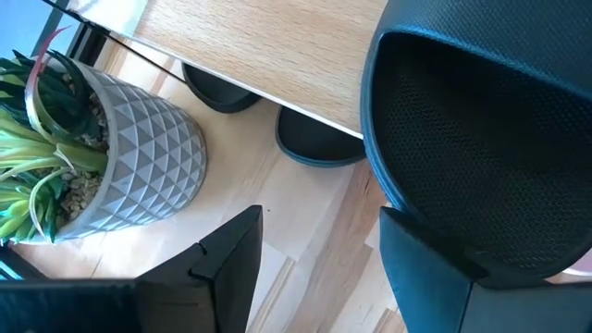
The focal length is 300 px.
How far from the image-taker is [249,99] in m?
0.311

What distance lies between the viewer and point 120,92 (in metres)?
0.209

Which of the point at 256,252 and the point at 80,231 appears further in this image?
the point at 80,231

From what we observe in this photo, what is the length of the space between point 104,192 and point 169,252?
16.1 centimetres

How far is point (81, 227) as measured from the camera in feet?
0.619

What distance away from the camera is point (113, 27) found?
18.3 cm

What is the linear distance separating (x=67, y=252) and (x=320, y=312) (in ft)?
0.991

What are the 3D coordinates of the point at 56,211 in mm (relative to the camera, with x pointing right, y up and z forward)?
(-151, -27, 185)

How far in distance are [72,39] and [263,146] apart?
0.254m

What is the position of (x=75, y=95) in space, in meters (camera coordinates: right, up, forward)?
(-0.143, 0.047, 0.190)

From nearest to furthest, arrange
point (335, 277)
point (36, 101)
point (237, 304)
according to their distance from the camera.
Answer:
point (237, 304), point (36, 101), point (335, 277)

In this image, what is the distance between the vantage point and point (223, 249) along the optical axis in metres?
0.069

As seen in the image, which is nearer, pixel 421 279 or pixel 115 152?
pixel 421 279

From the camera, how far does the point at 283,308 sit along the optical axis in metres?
0.298

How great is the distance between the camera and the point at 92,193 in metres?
0.190

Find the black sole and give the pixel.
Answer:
(481, 147)

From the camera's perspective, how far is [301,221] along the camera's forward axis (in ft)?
0.993

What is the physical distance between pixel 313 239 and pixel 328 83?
180 mm
